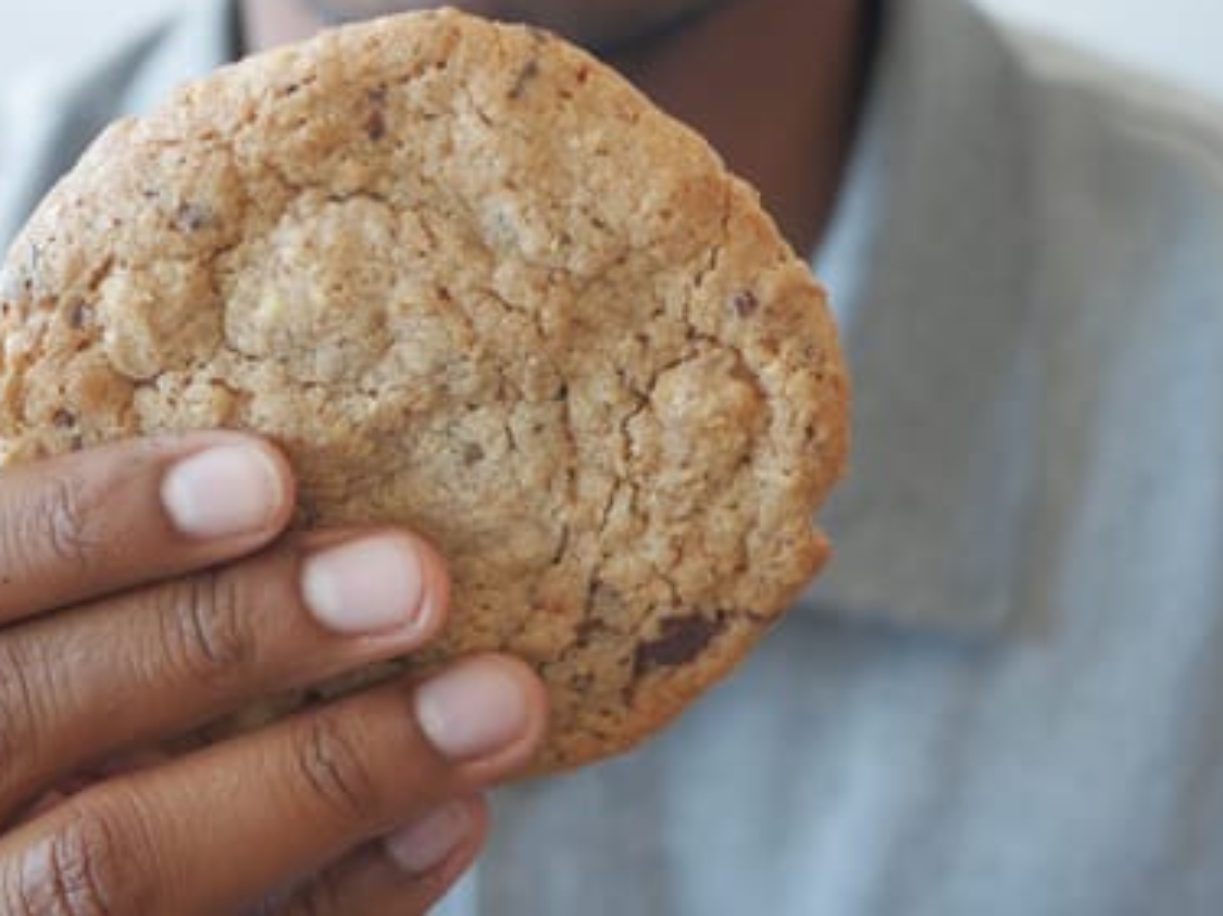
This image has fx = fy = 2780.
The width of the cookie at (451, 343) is 8.5 centimeters.
